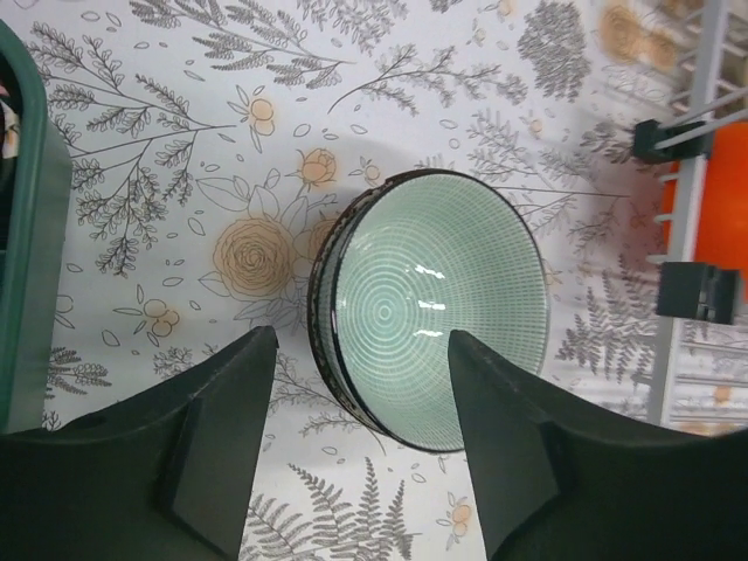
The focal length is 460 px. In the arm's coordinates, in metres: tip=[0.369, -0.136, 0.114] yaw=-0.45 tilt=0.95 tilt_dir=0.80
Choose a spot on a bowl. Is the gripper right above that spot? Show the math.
Bowl: at (429, 256)
Where the gripper would land: (289, 320)
Error right in the image ≈ 0.059 m
Error up in the image ≈ 0.033 m
Image right, in the arm's axes = (cos(yaw), sin(yaw)) = (cos(-0.45), sin(-0.45)) = (0.900, -0.435)
Image up, in the arm's axes = (-sin(yaw), cos(yaw)) = (0.435, 0.900)
Move = error right * image right + error up * image up = 0.059 * (0.900, -0.435) + 0.033 * (0.435, 0.900) = (0.067, 0.004) m
Target = tip + move = (0.369, -0.136) + (0.067, 0.004) = (0.436, -0.132) m
Distance to move = sqrt(0.067^2 + 0.004^2) = 0.067 m
Lined up (within 0.02 m)? 0.067 >= 0.02, so no
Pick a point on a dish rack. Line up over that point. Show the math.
Dish rack: at (715, 102)
Where the gripper would land: (289, 320)
Error right in the image ≈ 0.206 m
Error up in the image ≈ 0.116 m
Image right, in the arm's axes = (cos(yaw), sin(yaw)) = (cos(-0.45), sin(-0.45)) = (0.900, -0.435)
Image up, in the arm's axes = (-sin(yaw), cos(yaw)) = (0.435, 0.900)
Move = error right * image right + error up * image up = 0.206 * (0.900, -0.435) + 0.116 * (0.435, 0.900) = (0.236, 0.015) m
Target = tip + move = (0.369, -0.136) + (0.236, 0.015) = (0.605, -0.121) m
Distance to move = sqrt(0.236^2 + 0.015^2) = 0.236 m
Already lined up (within 0.02 m)? 0.236 >= 0.02, so no
